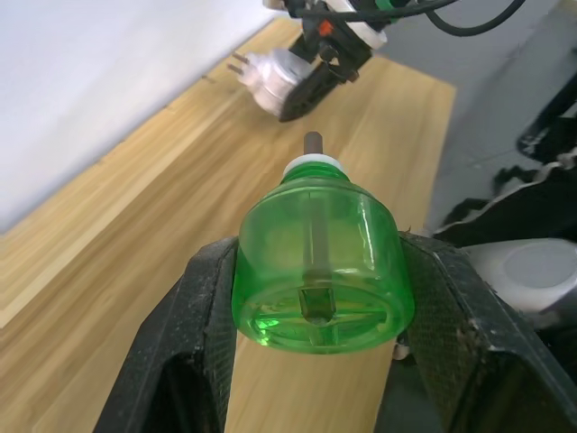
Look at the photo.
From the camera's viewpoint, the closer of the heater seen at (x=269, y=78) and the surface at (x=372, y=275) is the surface at (x=372, y=275).
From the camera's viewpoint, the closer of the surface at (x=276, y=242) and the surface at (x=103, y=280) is the surface at (x=276, y=242).
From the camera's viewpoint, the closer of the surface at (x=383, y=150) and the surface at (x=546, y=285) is the surface at (x=546, y=285).
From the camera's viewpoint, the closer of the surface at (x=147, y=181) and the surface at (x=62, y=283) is the surface at (x=62, y=283).
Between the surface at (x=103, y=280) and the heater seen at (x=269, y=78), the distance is 21.5 centimeters.
